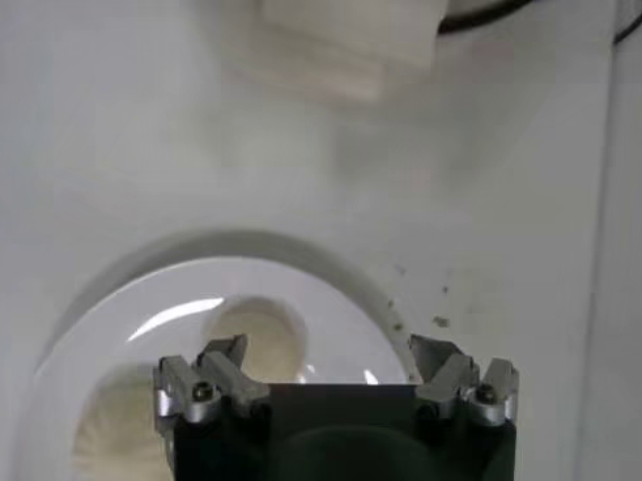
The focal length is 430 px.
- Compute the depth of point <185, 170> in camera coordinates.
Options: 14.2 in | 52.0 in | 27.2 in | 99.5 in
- 14.2 in
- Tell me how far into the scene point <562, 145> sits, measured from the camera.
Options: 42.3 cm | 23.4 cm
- 42.3 cm
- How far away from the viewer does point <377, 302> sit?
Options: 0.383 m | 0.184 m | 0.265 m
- 0.383 m
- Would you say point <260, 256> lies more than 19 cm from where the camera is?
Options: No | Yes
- Yes
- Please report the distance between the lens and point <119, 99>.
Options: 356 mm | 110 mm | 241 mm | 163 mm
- 356 mm
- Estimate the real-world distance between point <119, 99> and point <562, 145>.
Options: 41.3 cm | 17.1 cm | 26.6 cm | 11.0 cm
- 41.3 cm
